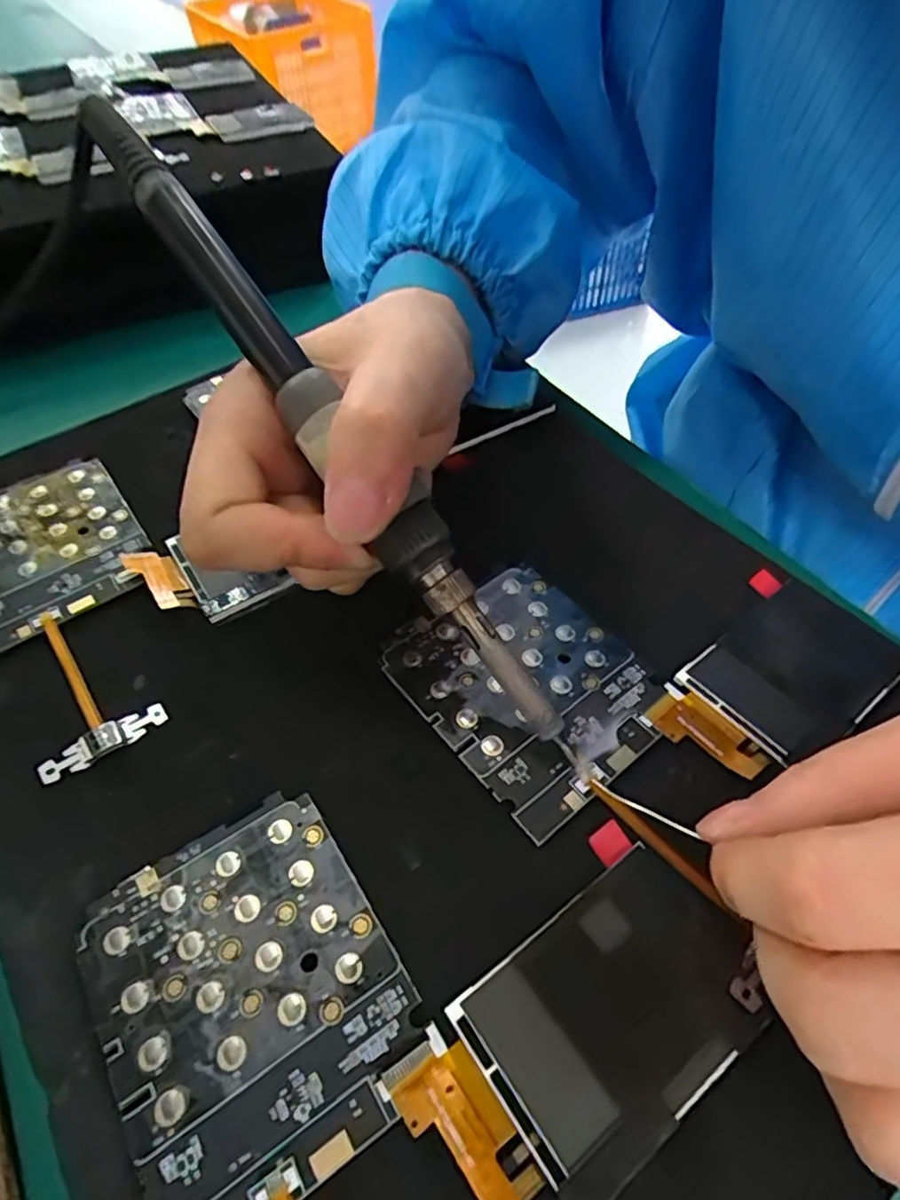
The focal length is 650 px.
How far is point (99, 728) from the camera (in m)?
0.197
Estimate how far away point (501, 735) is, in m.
0.189
